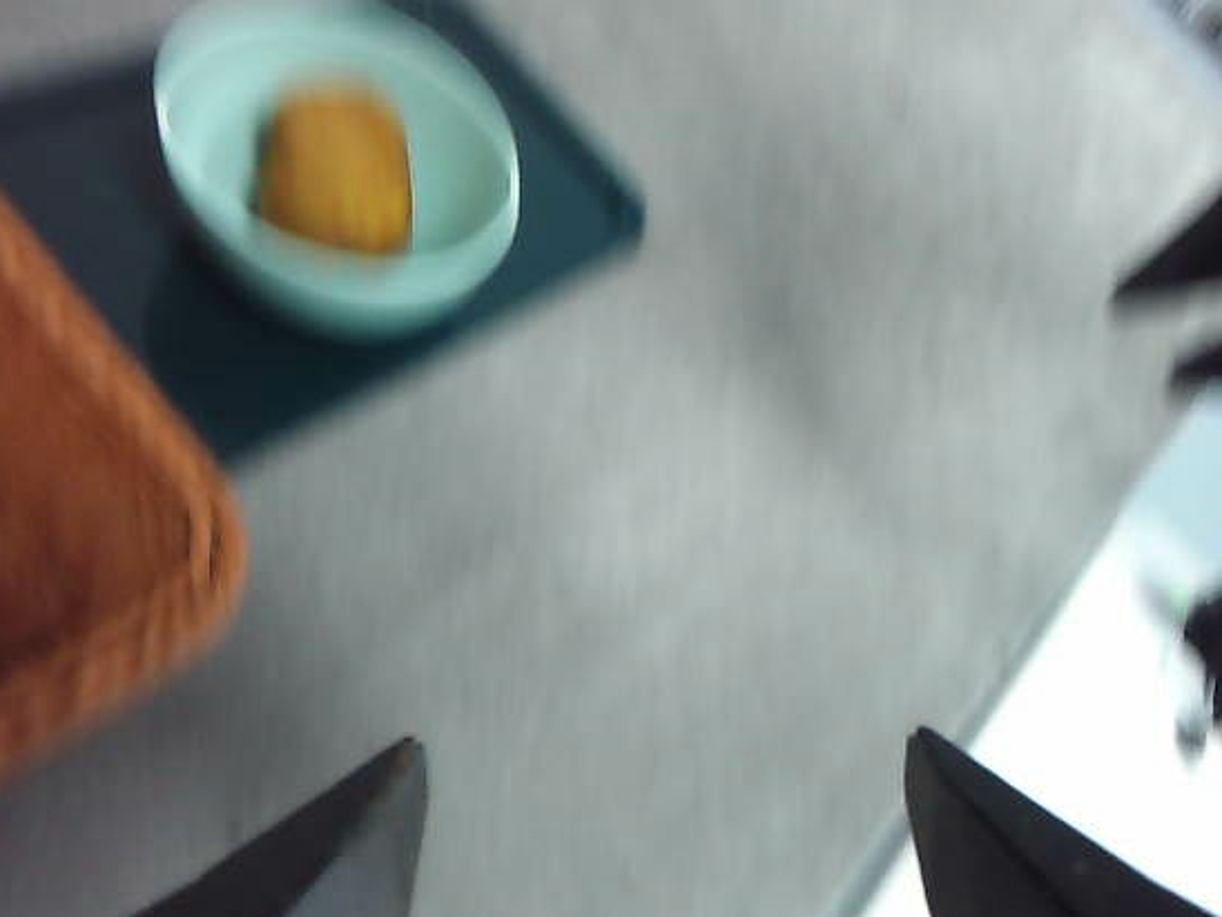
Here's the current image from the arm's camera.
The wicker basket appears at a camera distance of 29.2 cm.
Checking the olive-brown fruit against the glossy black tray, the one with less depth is the olive-brown fruit.
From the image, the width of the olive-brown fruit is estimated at 5.1 cm.
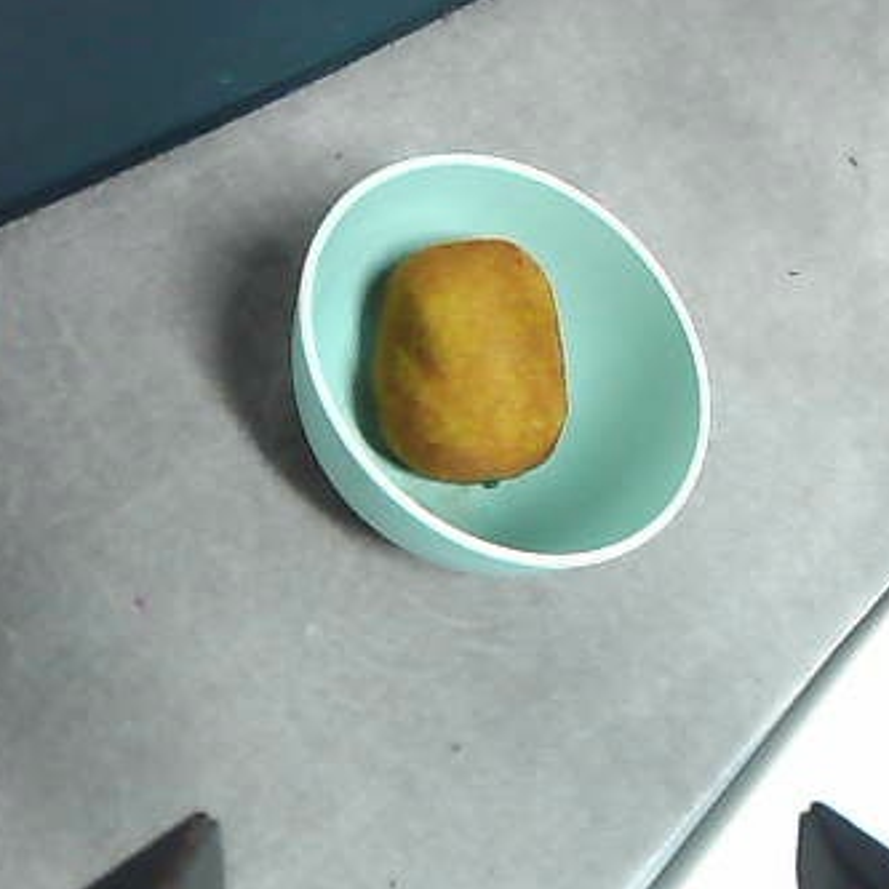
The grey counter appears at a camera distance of 30.7 cm.
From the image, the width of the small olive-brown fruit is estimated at 5.4 cm.
